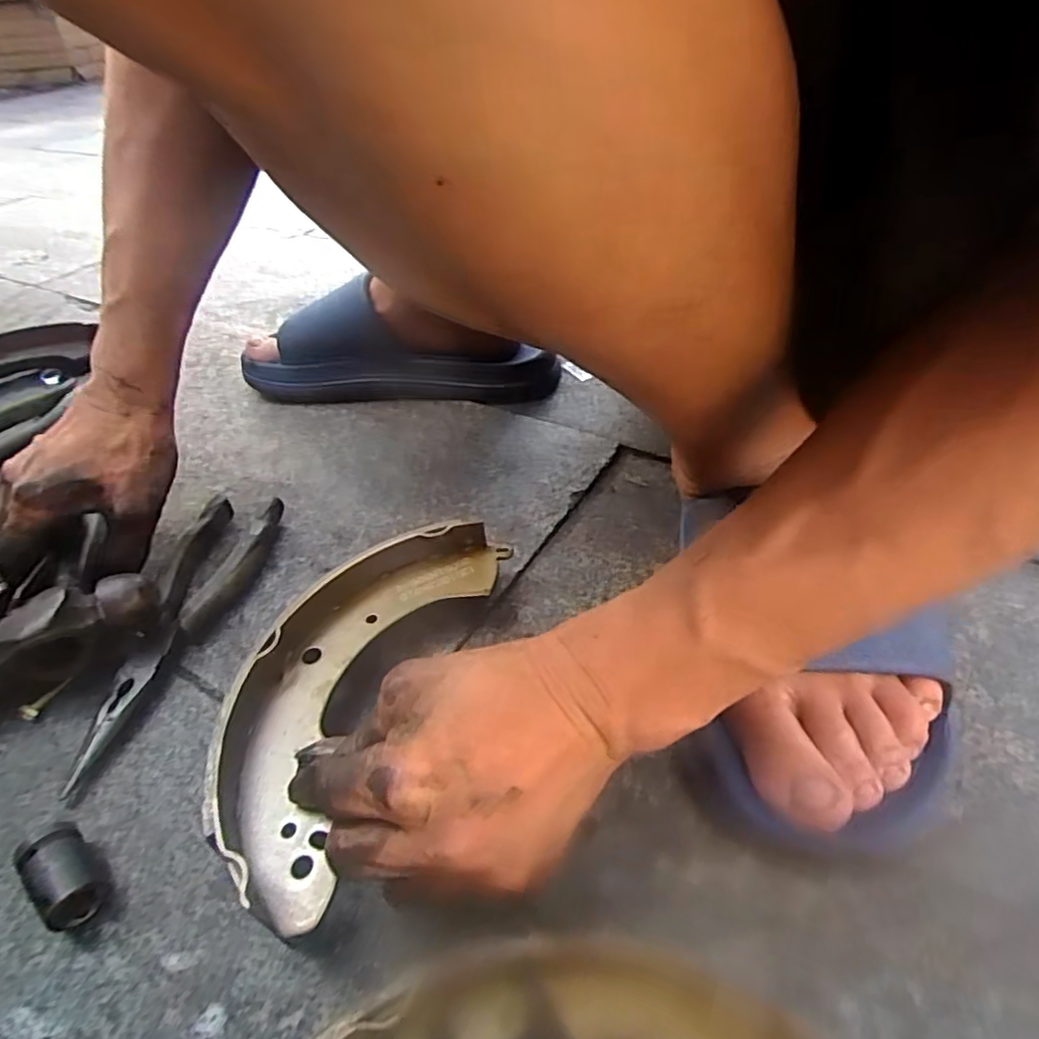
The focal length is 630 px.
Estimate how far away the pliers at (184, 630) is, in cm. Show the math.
Opposite edges: (282, 517), (61, 792)
Real span parallel to the image plane ~ 20.6 cm
Span in pixels = sqrt((282 - 61)**2 + (792 - 517)**2) = 353 px
Distance = focal length * real span / span in pixels = 630 * 20.6 / 353 = 36.8 cm
